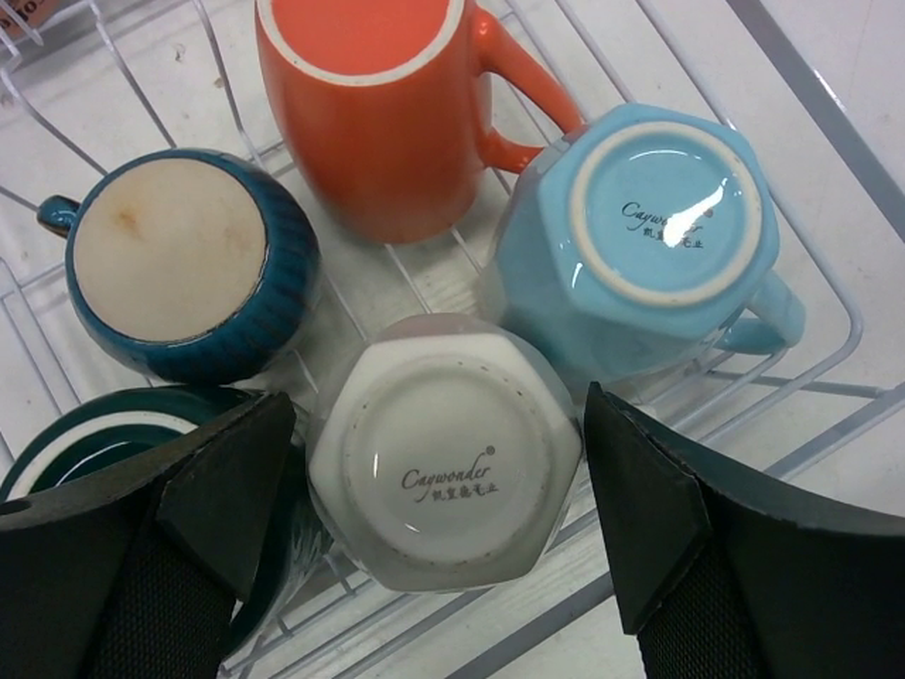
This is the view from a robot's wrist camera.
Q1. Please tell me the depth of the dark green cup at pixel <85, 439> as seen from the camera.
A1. 147 millimeters

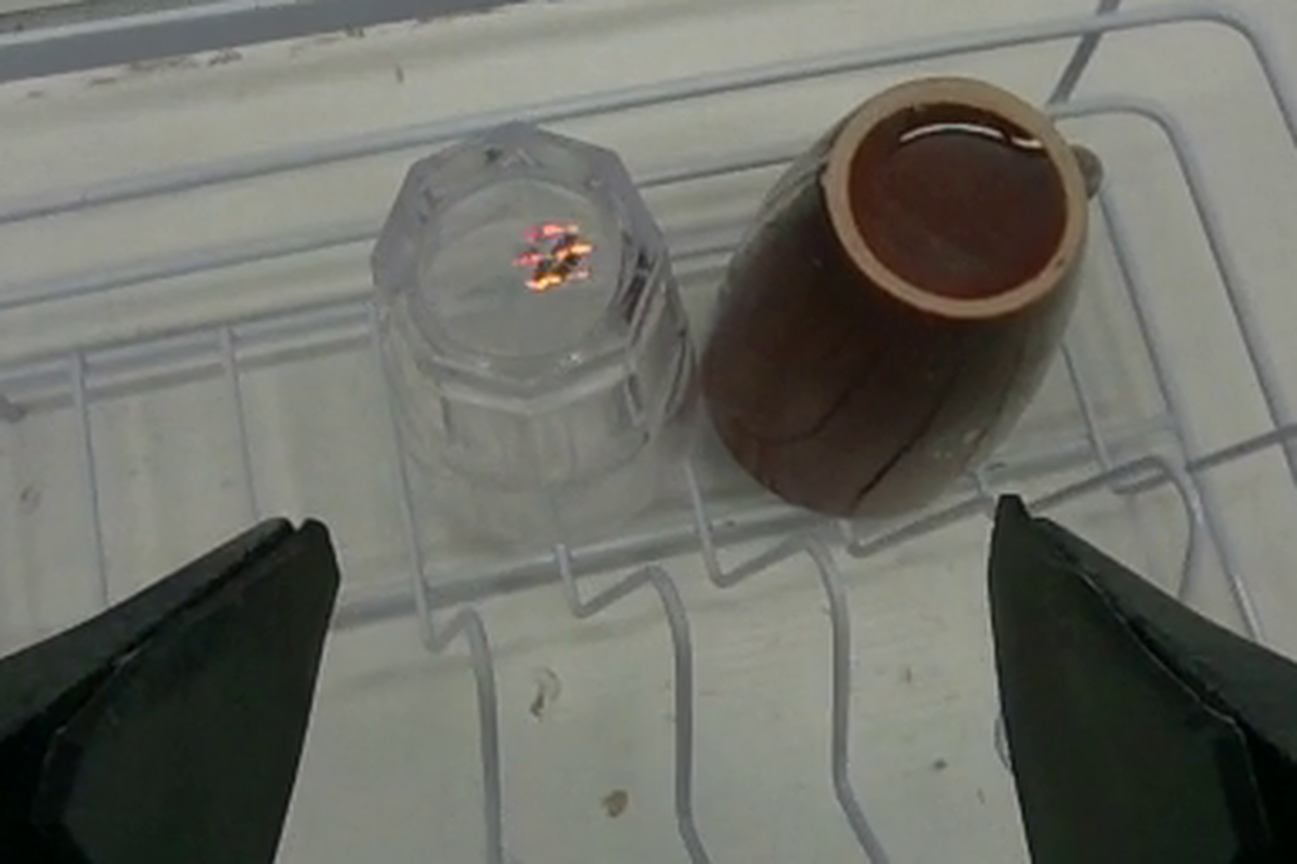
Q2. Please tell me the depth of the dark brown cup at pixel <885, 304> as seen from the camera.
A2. 199 millimeters

